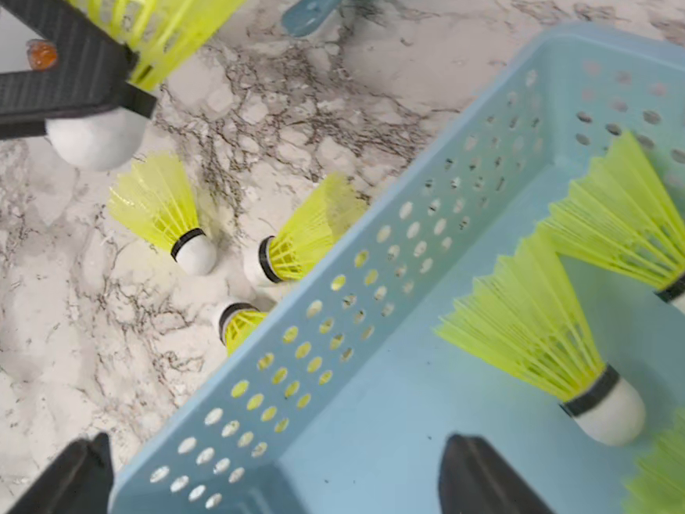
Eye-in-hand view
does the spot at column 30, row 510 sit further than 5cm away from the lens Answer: yes
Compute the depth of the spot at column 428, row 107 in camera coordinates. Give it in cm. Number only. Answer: 36.4
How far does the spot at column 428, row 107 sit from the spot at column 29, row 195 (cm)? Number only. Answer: 35.7
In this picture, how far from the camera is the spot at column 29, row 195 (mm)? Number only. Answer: 441
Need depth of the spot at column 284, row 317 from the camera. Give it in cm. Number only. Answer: 22.3
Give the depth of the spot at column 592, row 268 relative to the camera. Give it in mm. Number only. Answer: 282
